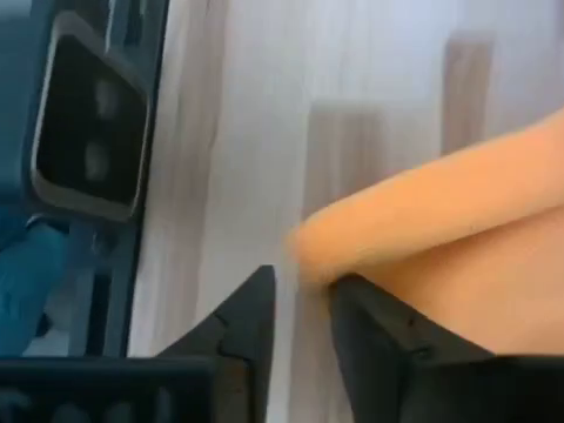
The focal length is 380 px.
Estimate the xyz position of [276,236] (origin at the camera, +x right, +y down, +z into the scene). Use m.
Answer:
(-0.002, 0.008, 0.128)

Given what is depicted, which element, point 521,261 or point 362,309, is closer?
point 362,309

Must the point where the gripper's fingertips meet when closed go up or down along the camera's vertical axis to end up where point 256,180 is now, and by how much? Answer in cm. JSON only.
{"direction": "up", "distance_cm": 3.0}

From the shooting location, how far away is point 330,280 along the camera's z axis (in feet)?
0.34

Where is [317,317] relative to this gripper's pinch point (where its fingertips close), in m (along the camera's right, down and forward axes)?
(0.006, 0.015, 0.013)

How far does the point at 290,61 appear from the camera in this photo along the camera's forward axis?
136mm

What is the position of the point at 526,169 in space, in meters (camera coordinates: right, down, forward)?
(0.066, -0.011, 0.106)

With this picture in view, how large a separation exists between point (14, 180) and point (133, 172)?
4.3cm

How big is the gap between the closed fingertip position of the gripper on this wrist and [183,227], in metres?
0.05

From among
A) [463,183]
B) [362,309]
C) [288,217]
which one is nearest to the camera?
[362,309]

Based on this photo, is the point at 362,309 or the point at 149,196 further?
the point at 149,196

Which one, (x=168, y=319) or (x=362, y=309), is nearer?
(x=362, y=309)

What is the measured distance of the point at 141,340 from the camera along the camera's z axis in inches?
5.02

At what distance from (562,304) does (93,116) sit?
0.466 feet

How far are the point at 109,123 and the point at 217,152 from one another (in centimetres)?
3.8

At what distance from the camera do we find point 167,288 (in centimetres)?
12.8

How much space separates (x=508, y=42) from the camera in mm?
129

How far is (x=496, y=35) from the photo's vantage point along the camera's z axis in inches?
5.12

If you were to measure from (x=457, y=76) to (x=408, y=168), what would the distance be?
3.6cm

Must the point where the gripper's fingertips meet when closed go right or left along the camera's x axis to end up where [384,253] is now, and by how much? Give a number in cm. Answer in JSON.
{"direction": "right", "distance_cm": 2.2}

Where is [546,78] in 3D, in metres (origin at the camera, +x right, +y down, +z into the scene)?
(0.086, -0.043, 0.127)

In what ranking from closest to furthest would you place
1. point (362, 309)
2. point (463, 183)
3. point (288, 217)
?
point (362, 309) < point (463, 183) < point (288, 217)

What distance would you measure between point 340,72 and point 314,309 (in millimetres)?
81

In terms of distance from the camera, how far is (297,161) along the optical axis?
131mm

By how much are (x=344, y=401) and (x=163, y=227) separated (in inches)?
3.22

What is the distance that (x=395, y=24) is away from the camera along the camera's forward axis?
5.30 inches

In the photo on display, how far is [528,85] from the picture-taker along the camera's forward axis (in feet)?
0.42
